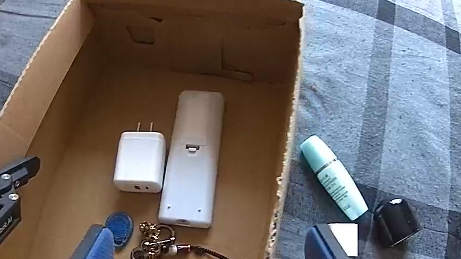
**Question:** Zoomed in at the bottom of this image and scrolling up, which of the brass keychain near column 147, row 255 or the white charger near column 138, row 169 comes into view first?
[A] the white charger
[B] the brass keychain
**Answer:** B

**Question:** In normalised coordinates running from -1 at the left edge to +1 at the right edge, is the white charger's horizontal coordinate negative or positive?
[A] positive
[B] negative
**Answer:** B

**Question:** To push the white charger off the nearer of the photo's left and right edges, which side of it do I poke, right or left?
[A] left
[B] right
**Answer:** B

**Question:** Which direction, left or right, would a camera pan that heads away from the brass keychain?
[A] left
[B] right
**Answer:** B

